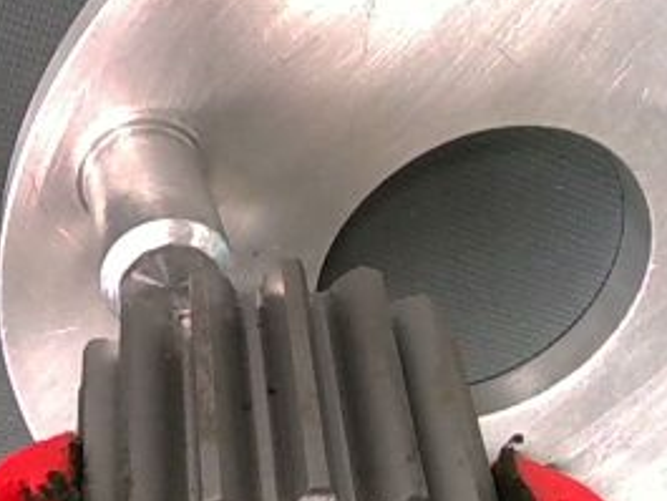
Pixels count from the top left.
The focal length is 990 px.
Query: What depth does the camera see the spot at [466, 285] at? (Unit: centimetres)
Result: Maybe 15.6 centimetres.
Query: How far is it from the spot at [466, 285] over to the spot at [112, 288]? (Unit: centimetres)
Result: I get 6.6 centimetres.
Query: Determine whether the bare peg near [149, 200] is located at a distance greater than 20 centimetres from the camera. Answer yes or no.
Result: no
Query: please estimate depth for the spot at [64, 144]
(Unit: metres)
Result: Roughly 0.117 metres.
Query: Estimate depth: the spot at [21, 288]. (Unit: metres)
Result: I'd say 0.126 metres.
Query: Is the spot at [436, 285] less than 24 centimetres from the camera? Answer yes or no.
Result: yes
